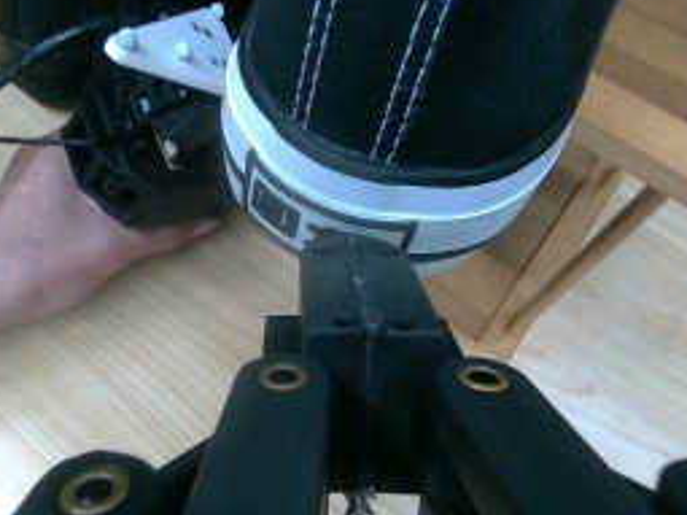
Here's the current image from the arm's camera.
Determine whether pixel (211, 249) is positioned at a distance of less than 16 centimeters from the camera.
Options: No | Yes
No
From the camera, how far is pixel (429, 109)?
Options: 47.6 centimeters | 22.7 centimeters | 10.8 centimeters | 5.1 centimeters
10.8 centimeters
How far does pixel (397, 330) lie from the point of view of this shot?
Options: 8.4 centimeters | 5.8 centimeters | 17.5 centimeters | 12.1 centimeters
8.4 centimeters
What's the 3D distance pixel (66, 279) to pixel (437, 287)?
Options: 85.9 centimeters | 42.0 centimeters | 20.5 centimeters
20.5 centimeters
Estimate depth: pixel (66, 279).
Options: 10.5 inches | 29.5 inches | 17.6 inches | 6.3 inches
10.5 inches
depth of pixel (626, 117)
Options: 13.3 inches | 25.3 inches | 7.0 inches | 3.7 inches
7.0 inches
